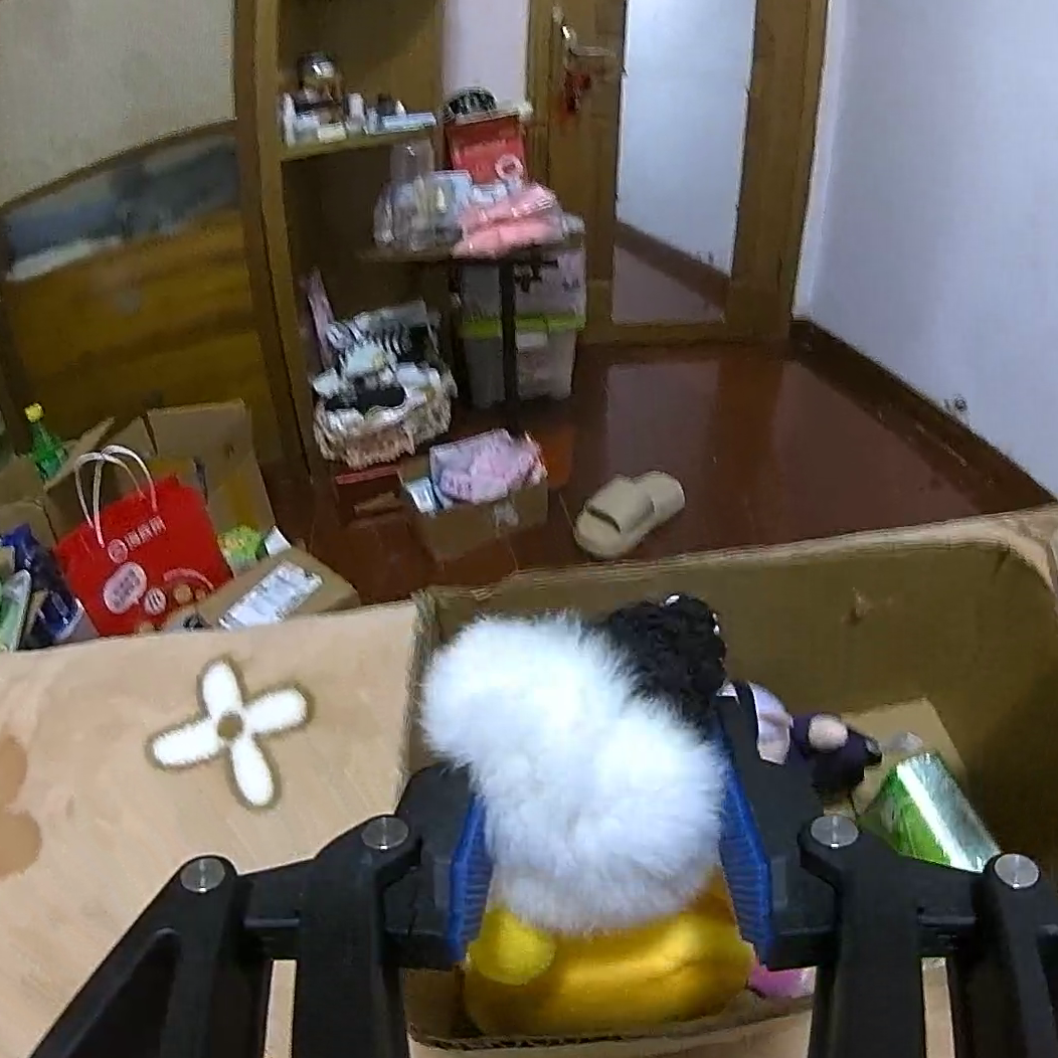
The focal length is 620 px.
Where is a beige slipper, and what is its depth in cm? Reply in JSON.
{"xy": [630, 513], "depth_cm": 104.9}
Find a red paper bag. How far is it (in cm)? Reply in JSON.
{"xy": [137, 553], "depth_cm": 64.6}
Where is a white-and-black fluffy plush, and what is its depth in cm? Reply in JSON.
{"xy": [589, 764], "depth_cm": 8.0}
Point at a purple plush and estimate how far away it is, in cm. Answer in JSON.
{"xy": [816, 739], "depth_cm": 20.7}
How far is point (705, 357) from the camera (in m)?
1.870
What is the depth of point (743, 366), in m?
1.840
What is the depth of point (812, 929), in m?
0.062
